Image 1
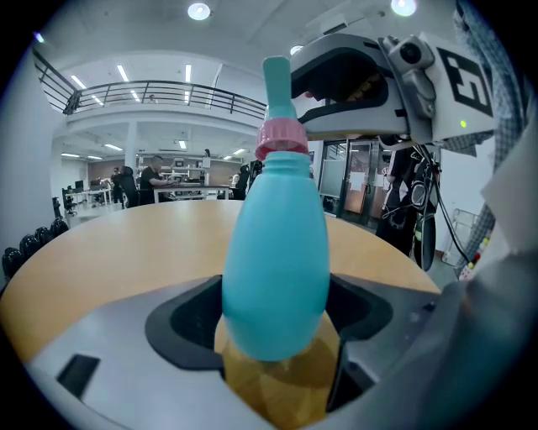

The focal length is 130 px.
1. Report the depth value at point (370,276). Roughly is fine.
16 cm
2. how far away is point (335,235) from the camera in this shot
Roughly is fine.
33 cm
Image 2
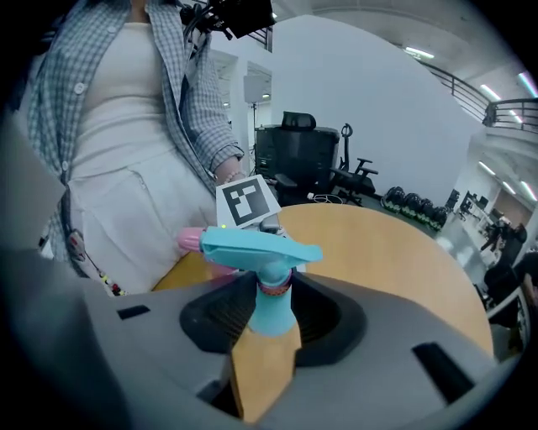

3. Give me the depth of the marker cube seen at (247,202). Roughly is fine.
16 cm
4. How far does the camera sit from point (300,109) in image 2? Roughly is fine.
201 cm
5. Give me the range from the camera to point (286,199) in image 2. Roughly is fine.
114 cm
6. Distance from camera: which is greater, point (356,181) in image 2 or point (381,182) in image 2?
Point (381,182) in image 2
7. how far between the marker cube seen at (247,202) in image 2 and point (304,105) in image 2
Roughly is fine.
273 cm
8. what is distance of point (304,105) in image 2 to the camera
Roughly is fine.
193 cm
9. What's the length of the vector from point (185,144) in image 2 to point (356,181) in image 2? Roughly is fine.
198 cm
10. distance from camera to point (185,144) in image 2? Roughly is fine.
19 cm
